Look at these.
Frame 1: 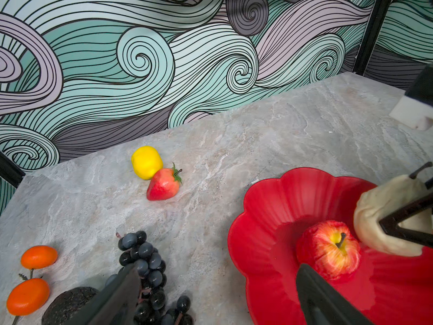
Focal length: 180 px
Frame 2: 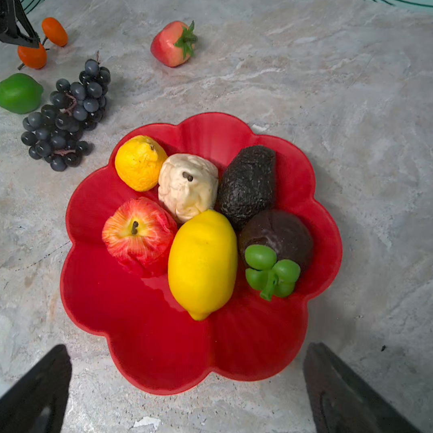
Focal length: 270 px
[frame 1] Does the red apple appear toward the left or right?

right

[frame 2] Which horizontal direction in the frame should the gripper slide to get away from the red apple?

right

